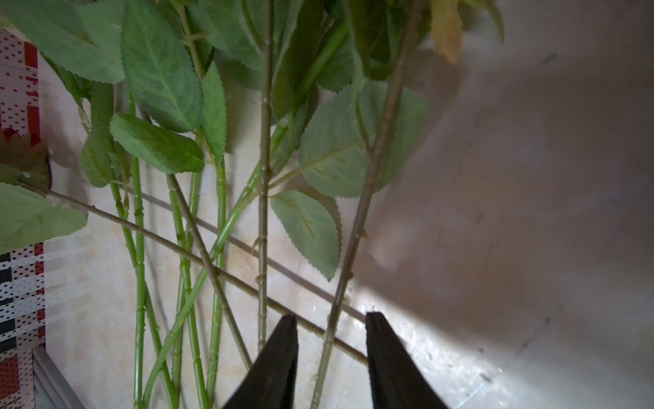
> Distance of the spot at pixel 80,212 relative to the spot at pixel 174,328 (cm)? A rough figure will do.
18 cm
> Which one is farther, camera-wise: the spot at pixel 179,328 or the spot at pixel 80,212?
the spot at pixel 80,212
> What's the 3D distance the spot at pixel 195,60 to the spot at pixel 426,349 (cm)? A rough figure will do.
18 cm
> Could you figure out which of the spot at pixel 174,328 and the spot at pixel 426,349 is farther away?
the spot at pixel 174,328
